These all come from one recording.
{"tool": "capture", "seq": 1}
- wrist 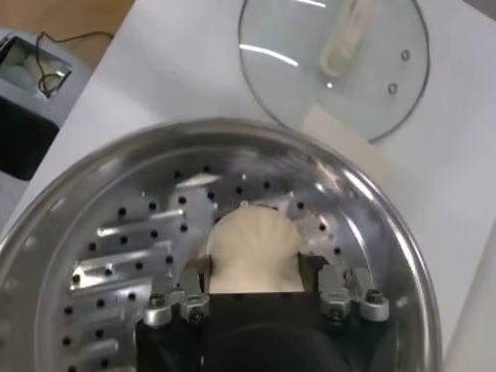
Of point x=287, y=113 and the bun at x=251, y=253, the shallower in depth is the bun at x=251, y=253.
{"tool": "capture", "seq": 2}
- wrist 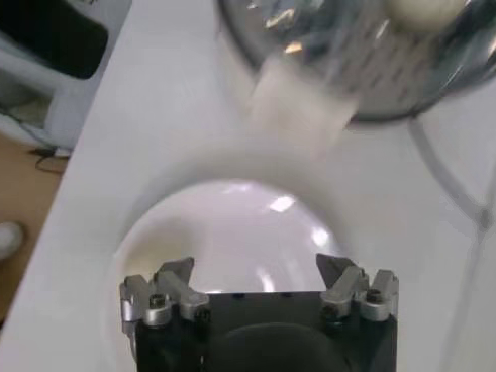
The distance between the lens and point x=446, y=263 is 19 inches.
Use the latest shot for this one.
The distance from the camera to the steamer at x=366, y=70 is 13 inches.
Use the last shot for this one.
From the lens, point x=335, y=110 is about 11 inches away.
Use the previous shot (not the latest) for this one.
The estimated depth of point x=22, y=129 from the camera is 32 inches.
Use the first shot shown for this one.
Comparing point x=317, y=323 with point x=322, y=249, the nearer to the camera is point x=317, y=323.
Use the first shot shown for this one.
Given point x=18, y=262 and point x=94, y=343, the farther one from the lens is point x=94, y=343.
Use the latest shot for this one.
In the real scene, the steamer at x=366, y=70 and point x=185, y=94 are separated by 9 inches, point to point.
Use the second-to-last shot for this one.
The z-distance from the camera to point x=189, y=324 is 6 inches.
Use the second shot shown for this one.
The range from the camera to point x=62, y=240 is 17 inches.
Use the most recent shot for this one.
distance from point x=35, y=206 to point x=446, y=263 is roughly 47 inches
